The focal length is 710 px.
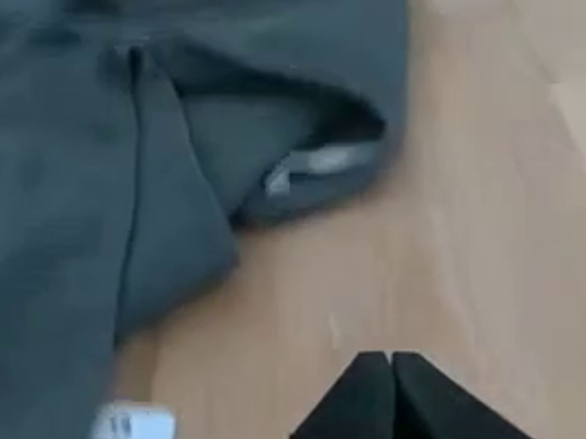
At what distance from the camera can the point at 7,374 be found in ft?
0.890

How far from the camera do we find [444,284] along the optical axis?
0.273 meters

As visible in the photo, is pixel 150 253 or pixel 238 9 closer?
pixel 150 253

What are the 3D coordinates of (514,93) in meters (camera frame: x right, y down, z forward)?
(0.112, -0.064, 0.358)

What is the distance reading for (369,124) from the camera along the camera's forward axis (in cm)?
34.9

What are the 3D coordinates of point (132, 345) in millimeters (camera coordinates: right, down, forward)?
(-63, 50, 280)

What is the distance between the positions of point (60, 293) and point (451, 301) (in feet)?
0.505

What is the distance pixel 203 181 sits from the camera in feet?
1.031

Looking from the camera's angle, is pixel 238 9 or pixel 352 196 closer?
pixel 352 196

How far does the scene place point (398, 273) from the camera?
11.13 inches

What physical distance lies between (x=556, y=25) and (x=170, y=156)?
0.230m

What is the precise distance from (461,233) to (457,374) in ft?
0.229

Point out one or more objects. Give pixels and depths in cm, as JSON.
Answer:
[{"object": "towel", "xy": [172, 220], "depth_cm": 30.0}]

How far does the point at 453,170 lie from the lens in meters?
0.322

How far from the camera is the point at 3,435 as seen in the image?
258 mm

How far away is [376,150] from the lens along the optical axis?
0.332m

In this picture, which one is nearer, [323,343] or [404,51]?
[323,343]

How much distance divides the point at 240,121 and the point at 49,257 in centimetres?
11.2
